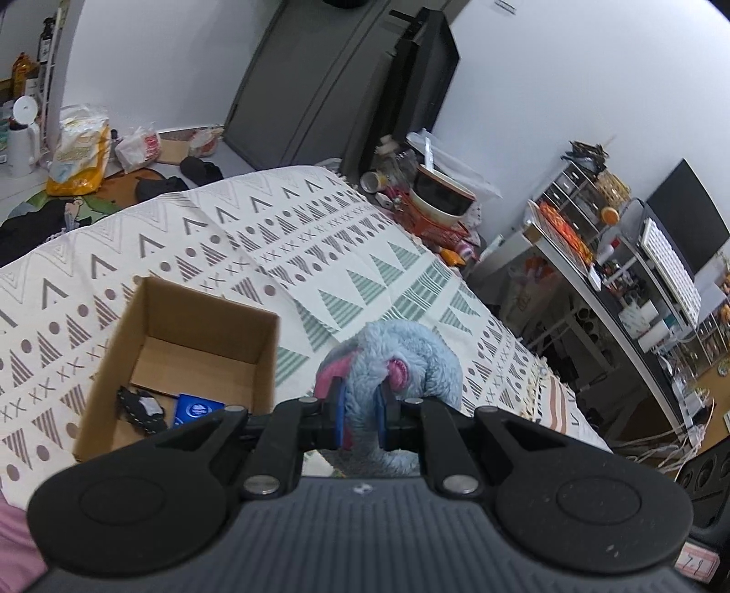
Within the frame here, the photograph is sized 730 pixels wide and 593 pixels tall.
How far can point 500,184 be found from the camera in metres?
1.02

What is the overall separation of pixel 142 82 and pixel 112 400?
4.237 ft

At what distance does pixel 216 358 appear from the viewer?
0.36m

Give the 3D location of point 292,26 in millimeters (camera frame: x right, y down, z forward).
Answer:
(-304, -1218, 1095)

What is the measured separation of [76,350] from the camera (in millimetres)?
277

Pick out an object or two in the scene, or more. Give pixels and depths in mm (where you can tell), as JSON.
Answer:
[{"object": "patterned bedspread", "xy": [256, 237], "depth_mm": 530}, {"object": "blue tissue pack", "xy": [197, 408]}]

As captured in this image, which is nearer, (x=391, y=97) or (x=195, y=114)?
(x=391, y=97)

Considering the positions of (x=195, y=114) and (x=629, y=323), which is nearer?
(x=629, y=323)

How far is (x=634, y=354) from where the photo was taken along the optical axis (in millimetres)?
623

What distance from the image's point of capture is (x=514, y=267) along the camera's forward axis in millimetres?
1036

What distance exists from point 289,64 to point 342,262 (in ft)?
3.87

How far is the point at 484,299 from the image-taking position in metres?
1.17

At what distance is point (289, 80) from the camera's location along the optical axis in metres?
1.23

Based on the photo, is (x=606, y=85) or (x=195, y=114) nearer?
(x=606, y=85)

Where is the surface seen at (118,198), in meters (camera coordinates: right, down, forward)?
(-0.855, -0.373, 0.927)

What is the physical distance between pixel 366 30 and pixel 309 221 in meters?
0.97

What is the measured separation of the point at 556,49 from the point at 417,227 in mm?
815

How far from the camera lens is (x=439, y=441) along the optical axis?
0.255 ft
